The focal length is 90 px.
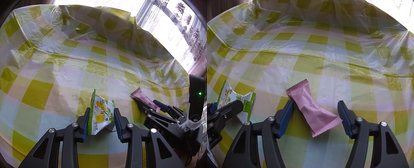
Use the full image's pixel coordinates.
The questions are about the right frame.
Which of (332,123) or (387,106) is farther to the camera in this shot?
(387,106)

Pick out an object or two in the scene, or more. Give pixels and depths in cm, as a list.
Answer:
- pink snack packet (313,110): 9.7 cm

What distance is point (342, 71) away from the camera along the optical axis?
168 millimetres

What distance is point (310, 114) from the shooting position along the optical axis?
9.6 cm

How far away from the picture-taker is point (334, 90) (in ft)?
0.472

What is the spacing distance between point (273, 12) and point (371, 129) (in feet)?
1.519

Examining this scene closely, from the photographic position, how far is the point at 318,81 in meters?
0.152

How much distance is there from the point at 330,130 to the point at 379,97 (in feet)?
0.394

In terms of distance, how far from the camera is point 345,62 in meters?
0.183

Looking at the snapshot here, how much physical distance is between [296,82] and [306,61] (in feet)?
0.185

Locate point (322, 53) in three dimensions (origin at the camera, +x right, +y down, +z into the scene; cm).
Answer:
(2.7, -7.1, 19.6)

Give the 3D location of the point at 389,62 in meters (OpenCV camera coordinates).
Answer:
(0.238, -0.062, 0.181)

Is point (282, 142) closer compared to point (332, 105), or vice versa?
point (282, 142)

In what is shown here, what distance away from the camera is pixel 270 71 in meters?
0.163

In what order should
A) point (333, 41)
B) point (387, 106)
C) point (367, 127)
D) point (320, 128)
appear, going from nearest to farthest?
1. point (367, 127)
2. point (320, 128)
3. point (387, 106)
4. point (333, 41)

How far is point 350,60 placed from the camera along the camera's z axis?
188 mm

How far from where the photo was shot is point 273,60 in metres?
0.180

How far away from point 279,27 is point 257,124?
34.5 cm
